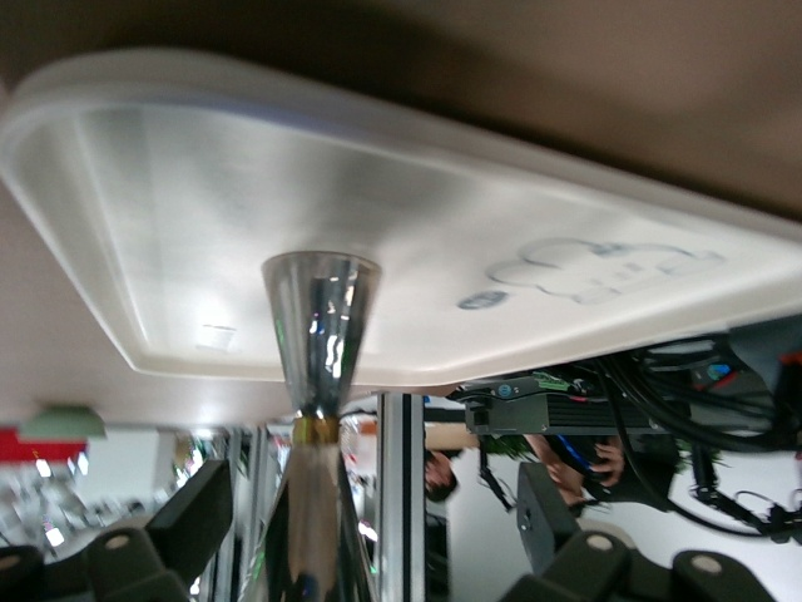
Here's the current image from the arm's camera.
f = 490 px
Prompt: left shift needed to align gripper with the shiny metal cone-shaped cup located at (310, 558)? True or false?
Response: true

